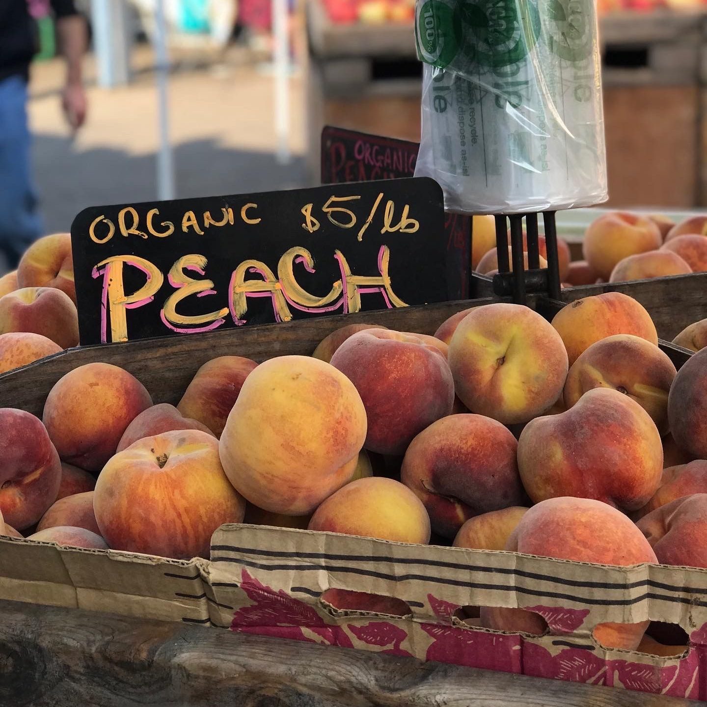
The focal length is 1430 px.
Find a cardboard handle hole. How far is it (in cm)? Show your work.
Position in the image: (364, 602)
Endpoints: (319, 597), (411, 610)
Apparent size = sqrt((411 - 319)^2 + (610 - 597)^2) = 93 px
True size: about 4.7 cm
Distance = focal length * true size / apparent size = 1430 * 4.7 / 93 = 72.3 cm
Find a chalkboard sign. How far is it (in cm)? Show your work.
Position in the image: (255, 259)
Endpoints: (77, 279), (442, 237)
Apparent size = sqrt((442 - 77)^2 + (279 - 237)^2) = 367 px
True size: about 24.7 cm
Distance = focal length * true size / apparent size = 1430 * 24.7 / 367 = 96.2 cm
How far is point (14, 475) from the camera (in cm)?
80.3
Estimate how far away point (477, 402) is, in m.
0.852
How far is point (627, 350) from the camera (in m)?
0.843
